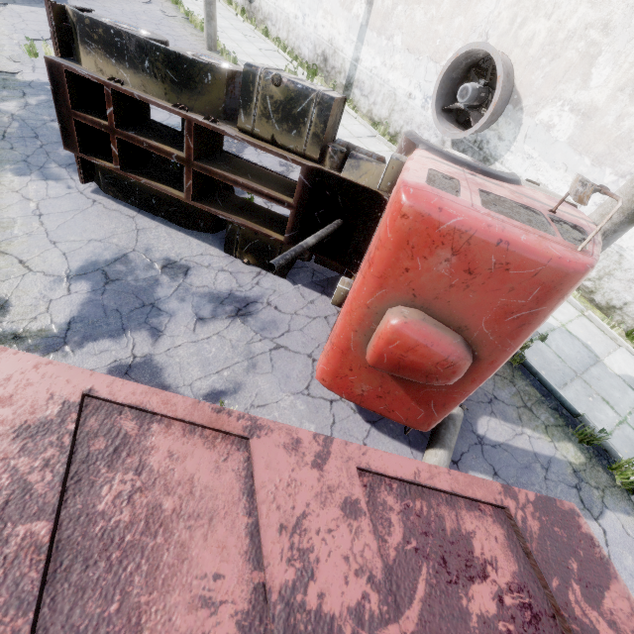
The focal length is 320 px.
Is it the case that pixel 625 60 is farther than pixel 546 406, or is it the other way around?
pixel 625 60

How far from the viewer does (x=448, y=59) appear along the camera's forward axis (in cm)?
903

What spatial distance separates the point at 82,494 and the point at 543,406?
6872 millimetres

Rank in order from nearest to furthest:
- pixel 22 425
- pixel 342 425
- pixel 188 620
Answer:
pixel 188 620 < pixel 22 425 < pixel 342 425

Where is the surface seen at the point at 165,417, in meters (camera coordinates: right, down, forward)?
(-0.60, 0.40, 1.26)

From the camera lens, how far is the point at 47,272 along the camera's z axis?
17.0 ft

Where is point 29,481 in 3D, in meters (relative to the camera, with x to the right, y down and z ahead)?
(-0.93, 0.53, 1.03)

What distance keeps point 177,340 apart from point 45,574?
4.28 meters

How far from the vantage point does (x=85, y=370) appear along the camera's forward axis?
4.20ft

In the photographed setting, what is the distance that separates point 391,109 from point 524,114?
16.7 ft

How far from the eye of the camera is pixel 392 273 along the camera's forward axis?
3.07 metres

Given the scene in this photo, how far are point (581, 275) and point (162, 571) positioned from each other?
332 cm

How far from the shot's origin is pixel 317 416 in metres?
4.69

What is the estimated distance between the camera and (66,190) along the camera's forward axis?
255 inches

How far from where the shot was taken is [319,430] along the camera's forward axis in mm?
4570

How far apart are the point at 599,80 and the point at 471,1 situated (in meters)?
4.39

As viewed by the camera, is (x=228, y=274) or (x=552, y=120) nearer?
(x=228, y=274)

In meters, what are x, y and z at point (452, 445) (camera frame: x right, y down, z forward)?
(1.94, 1.84, 4.55)

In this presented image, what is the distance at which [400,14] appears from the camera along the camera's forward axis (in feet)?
35.0

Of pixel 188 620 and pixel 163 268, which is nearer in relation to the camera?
pixel 188 620

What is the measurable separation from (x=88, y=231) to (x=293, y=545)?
22.4 ft

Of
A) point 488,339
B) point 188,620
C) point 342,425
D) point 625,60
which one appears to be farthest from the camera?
point 625,60

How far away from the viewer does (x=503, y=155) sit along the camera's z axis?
29.8ft
